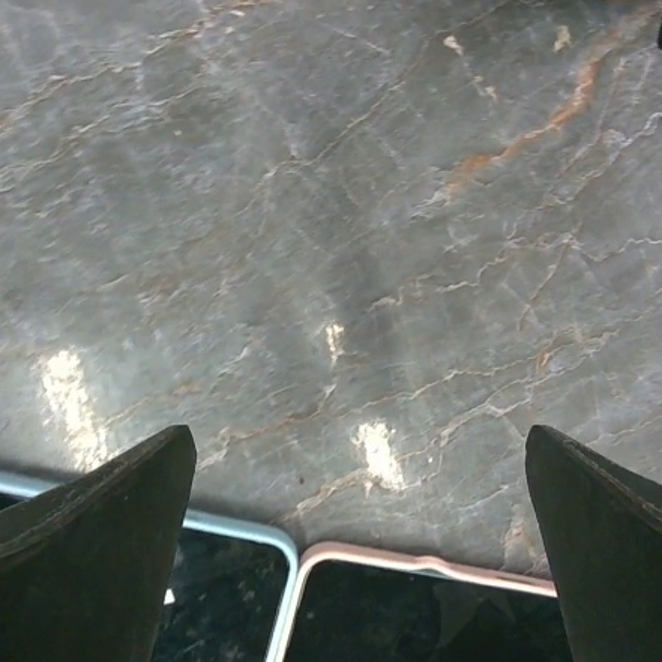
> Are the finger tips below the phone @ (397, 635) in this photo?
no
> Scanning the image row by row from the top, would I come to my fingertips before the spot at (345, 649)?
yes
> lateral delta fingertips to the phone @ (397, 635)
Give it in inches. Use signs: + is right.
+0.6
